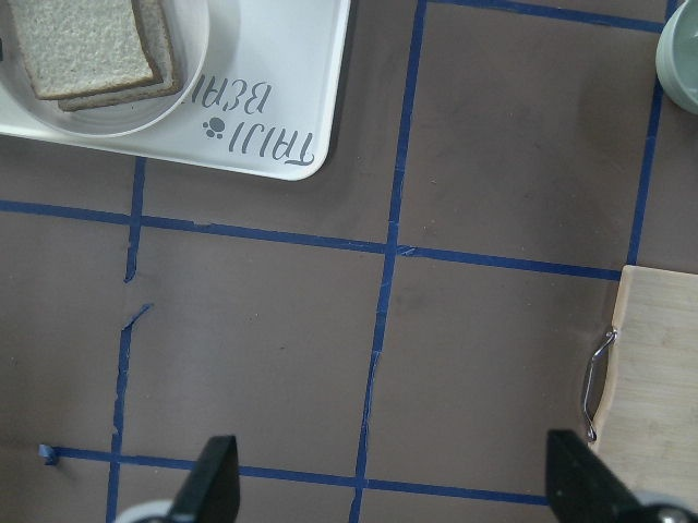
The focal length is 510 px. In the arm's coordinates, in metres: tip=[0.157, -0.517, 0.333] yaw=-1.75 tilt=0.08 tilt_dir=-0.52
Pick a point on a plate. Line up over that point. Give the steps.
Plate: pixel (88, 125)
Going straight down, the gripper lands at: (355, 310)
Offset right in the picture ≈ -0.243 m
Offset up in the picture ≈ 0.180 m
Picture right, in the arm's axes = (cos(yaw), sin(yaw)) = (cos(-1.75), sin(-1.75)) = (-0.178, -0.984)
Picture up, in the arm's axes = (-sin(yaw), cos(yaw)) = (0.984, -0.178)
Move = offset right × picture right + offset up × picture up = -0.243 × (-0.178, -0.984) + 0.180 × (0.984, -0.178) = (0.220, 0.207) m
Target = tip + move = (0.157, -0.517) + (0.220, 0.207) = (0.377, -0.310) m
Distance to move = √(0.220² + 0.207²) = 0.302 m
Lined up before the move (within 0.02 m)? 0.302 ≥ 0.02, so no
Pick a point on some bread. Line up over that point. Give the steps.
Bread: pixel (81, 48)
Going straight down, the gripper lands at: (355, 310)
Offset right in the picture ≈ -0.225 m
Offset up in the picture ≈ 0.233 m
Picture right, in the arm's axes = (cos(yaw), sin(yaw)) = (cos(-1.75), sin(-1.75)) = (-0.178, -0.984)
Picture up, in the arm's axes = (-sin(yaw), cos(yaw)) = (0.984, -0.178)
Move = offset right × picture right + offset up × picture up = -0.225 × (-0.178, -0.984) + 0.233 × (0.984, -0.178) = (0.269, 0.180) m
Target = tip + move = (0.157, -0.517) + (0.269, 0.180) = (0.426, -0.337) m
Distance to move = √(0.269² + 0.180²) = 0.324 m
Lined up before the move (within 0.02 m)? 0.324 ≥ 0.02, so no
